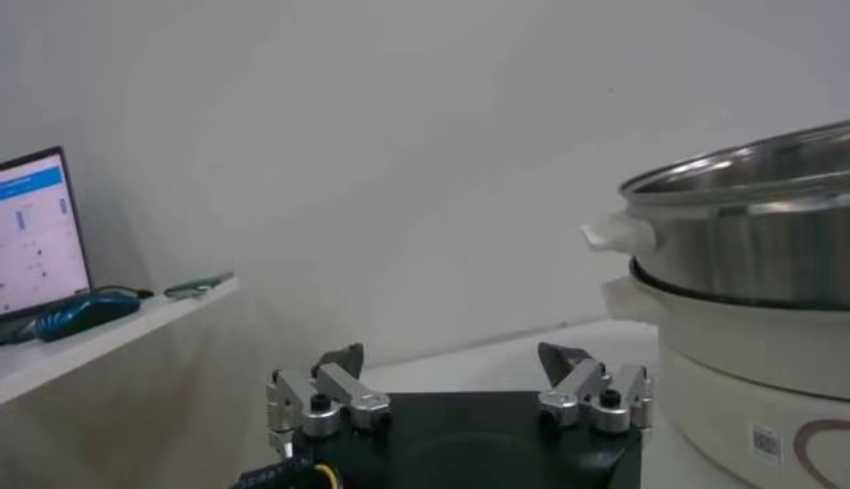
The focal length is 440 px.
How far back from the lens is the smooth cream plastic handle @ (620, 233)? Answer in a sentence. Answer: The smooth cream plastic handle @ (620, 233) appears at a camera distance of 33.4 centimetres.
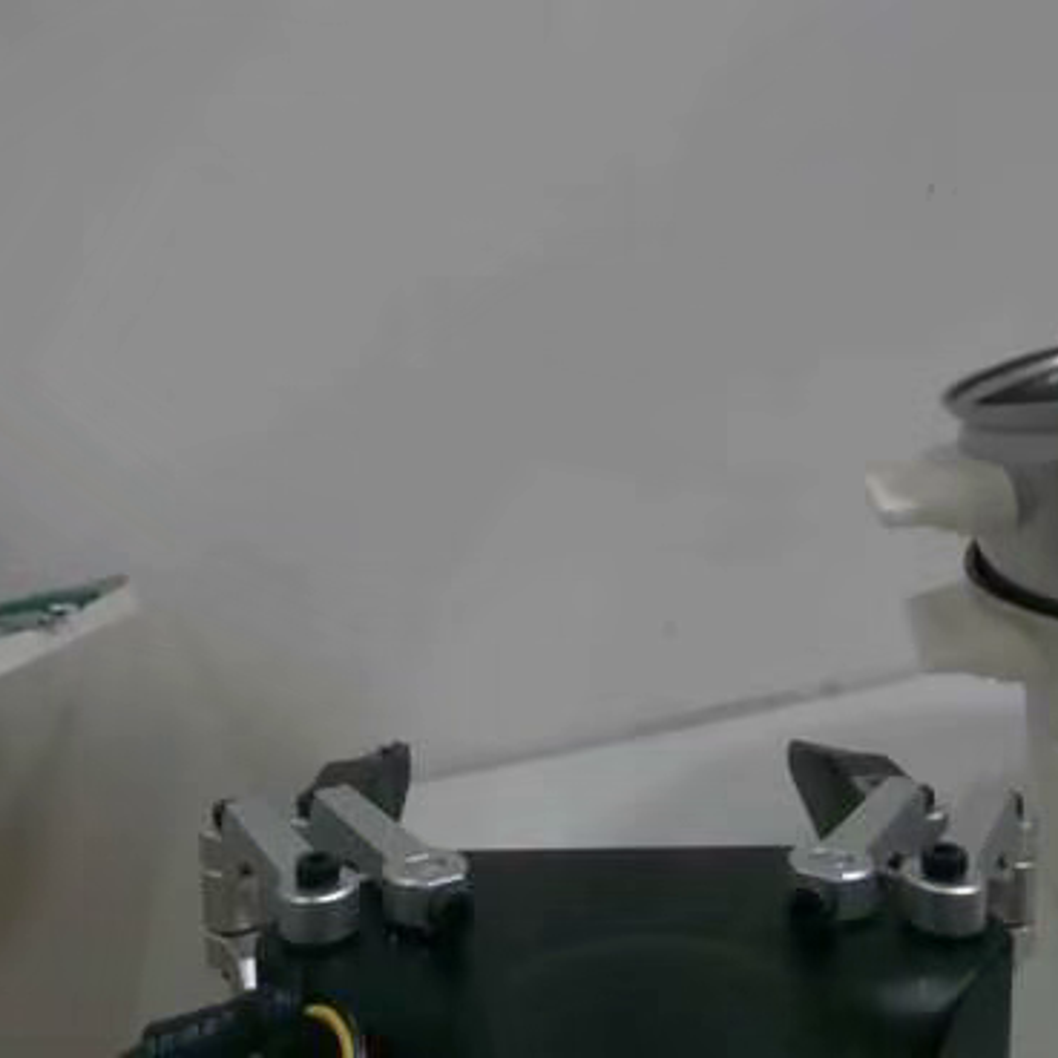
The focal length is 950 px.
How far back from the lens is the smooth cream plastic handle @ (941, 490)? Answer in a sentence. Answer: The smooth cream plastic handle @ (941, 490) appears at a camera distance of 34.4 centimetres.
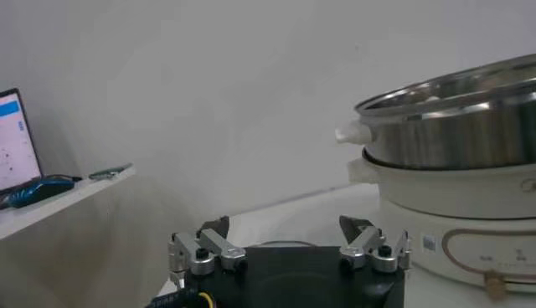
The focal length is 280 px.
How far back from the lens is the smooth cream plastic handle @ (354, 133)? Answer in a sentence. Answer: The smooth cream plastic handle @ (354, 133) appears at a camera distance of 37.1 centimetres.
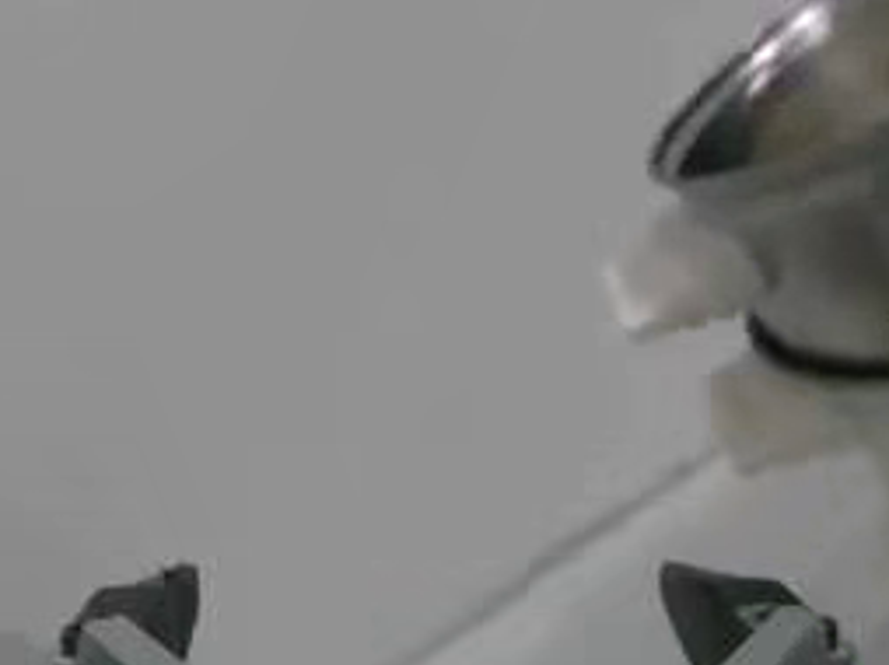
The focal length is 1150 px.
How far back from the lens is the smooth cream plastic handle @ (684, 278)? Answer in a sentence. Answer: The smooth cream plastic handle @ (684, 278) appears at a camera distance of 36.2 centimetres.
